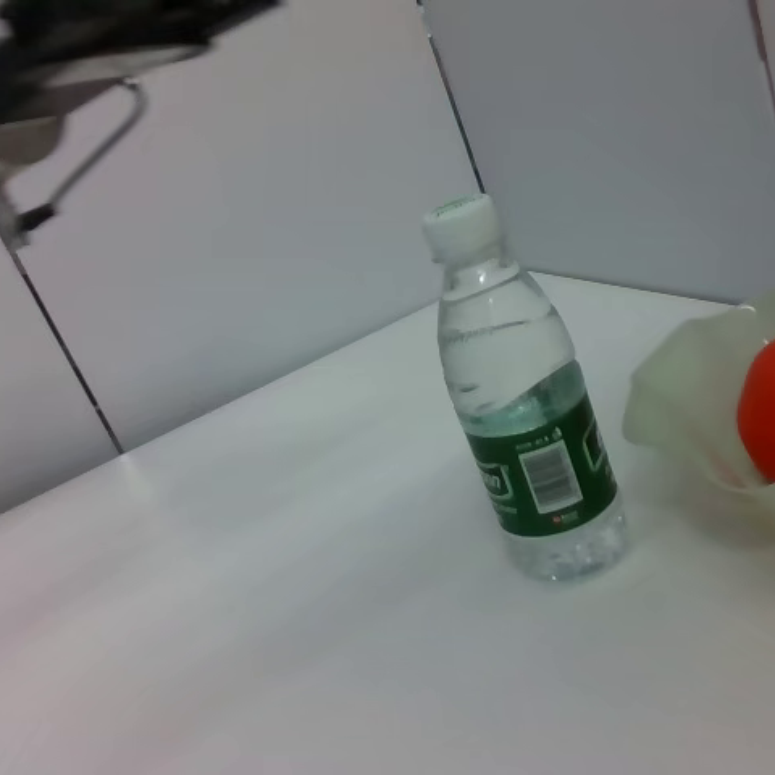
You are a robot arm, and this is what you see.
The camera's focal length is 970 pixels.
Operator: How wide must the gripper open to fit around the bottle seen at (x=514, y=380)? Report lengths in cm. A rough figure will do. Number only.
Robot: 6
